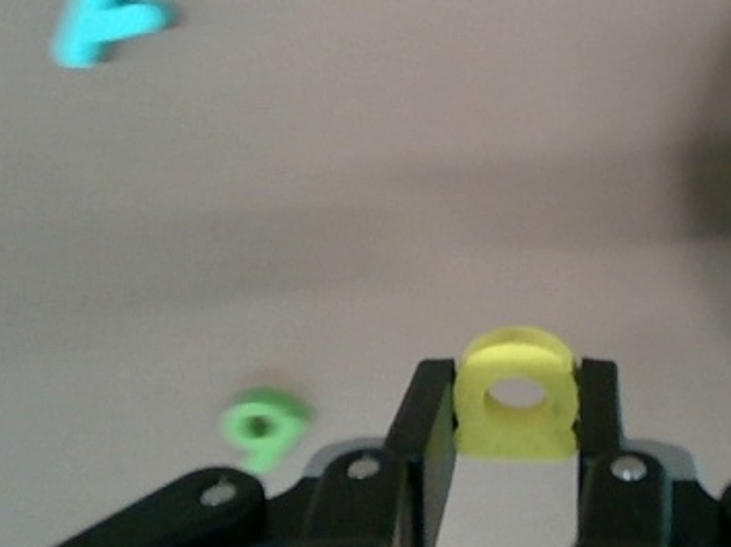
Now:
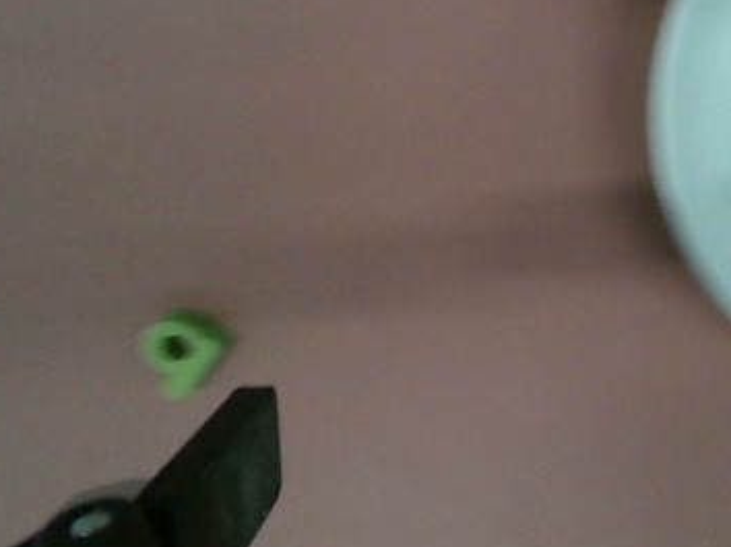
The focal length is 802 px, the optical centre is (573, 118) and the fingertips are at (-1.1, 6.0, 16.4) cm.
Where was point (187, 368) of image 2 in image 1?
[270, 444]
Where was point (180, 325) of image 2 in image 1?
[263, 405]
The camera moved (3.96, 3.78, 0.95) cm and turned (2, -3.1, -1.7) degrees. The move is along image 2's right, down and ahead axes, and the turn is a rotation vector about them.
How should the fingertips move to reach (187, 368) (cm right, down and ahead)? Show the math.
In image 1: (270, 444)
Lens distortion: small
Without the rotation = (270, 444) rotated by (-2, 3.1, 1.7) degrees = (305, 462)
Disparity in x = 305 − 187 = 118 px
Pixels from centre = 305 − 573 = -268 px
Depth = (focal length × move right − pixels from centre × move ahead) ÷ disparity = (802 × 3.96 − (-268) × 0.95) ÷ 118 = (3175.92 − (-254.6)) ÷ 118 = 3430.52 ÷ 118 = 29.1 cm
Right of the camera ≈ -14.2 cm
Down from the camera ≈ 9.2 cm
Offset = (right, down, depth) − fingertips = (-14.2, 9.2, 29.1) − (-1.1, 6.0, 16.4) = (-13.1, 3.2, 12.7) cm
Between the fingers? no
